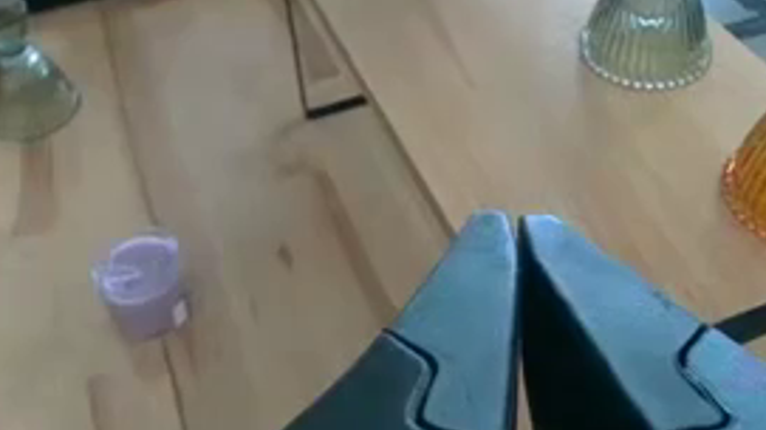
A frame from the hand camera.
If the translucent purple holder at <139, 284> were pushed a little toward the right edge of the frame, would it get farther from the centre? No
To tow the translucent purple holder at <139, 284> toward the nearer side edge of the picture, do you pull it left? Yes
